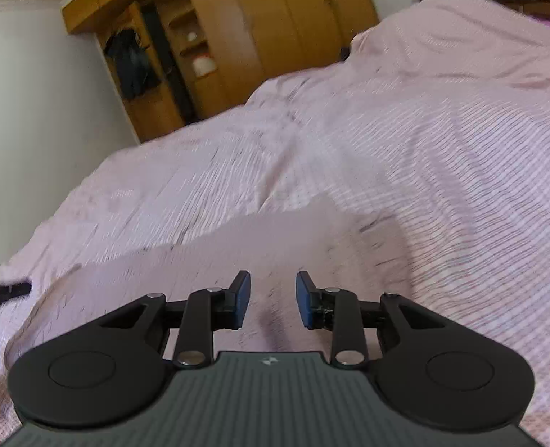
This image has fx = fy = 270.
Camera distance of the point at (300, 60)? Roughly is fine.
2.3 m

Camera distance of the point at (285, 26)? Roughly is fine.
2.1 m

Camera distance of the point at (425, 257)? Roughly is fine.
0.2 m

